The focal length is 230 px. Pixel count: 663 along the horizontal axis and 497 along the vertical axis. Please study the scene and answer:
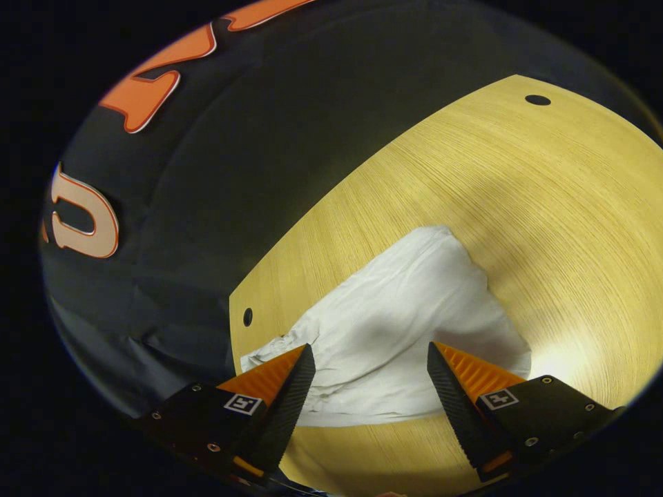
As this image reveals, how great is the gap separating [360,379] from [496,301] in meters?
0.170

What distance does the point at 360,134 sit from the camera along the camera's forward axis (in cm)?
37.9

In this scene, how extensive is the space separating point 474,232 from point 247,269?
59.3 centimetres

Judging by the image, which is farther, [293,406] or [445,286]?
[445,286]

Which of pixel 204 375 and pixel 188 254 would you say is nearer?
pixel 188 254

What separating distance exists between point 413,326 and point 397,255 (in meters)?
0.104

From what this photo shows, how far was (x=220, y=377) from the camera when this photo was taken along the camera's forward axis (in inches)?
24.21

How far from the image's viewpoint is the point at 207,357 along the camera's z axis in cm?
62.5

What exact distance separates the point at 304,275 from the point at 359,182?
0.238 meters

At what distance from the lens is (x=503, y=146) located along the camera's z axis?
21.8cm

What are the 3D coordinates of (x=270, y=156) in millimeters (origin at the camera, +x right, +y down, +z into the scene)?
(-117, -190, 364)

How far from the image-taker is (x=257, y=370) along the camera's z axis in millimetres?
106

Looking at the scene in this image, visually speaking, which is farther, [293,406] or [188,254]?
[188,254]

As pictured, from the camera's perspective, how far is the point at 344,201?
437 millimetres

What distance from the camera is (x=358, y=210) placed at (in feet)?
1.304

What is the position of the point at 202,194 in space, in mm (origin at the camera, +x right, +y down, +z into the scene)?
(-259, -120, 371)

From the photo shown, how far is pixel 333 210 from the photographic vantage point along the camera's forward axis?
1.488 feet
